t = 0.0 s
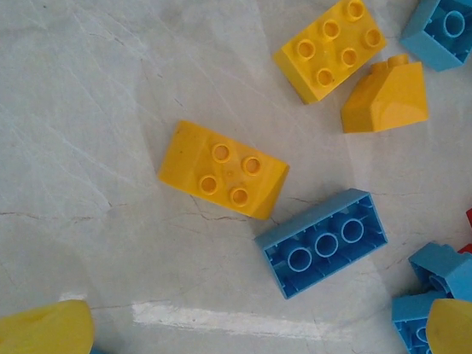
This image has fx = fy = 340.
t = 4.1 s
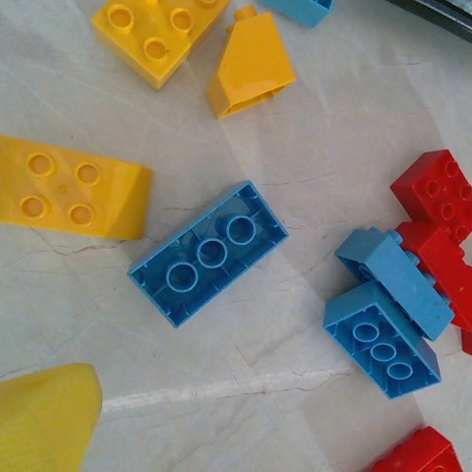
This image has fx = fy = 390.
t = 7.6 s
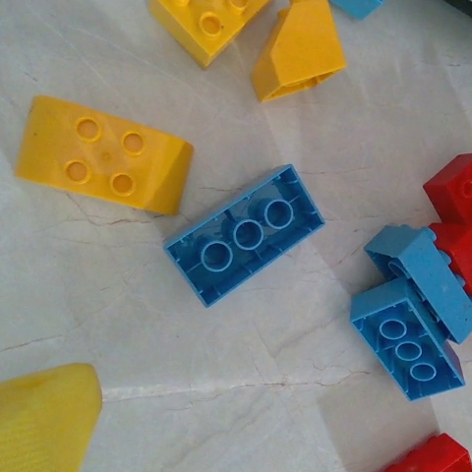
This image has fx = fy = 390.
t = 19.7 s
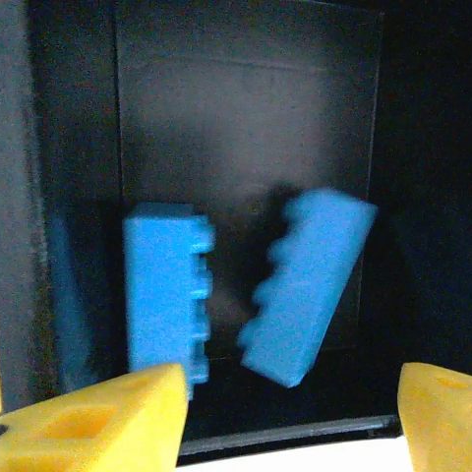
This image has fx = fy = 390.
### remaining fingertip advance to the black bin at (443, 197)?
Roughly 1.8 inches.

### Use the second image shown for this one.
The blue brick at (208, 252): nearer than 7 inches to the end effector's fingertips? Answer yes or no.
Yes.

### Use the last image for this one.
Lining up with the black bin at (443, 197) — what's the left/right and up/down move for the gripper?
1.9 inches right, then 1.2 inches up.

